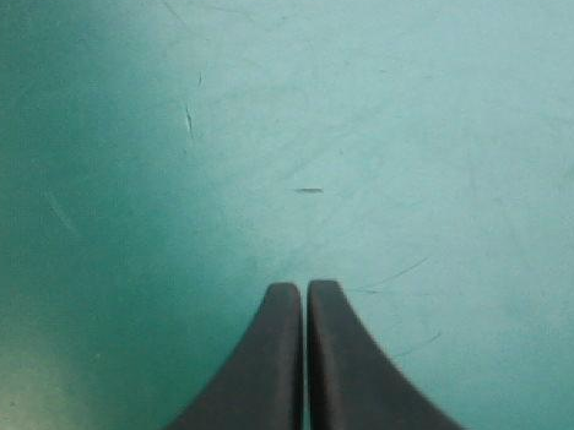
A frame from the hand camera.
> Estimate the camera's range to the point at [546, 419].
approximately 20.4 cm
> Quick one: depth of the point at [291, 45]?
approximately 22.5 cm
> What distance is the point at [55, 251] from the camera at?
approximately 20.9 cm
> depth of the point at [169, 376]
approximately 20.3 cm
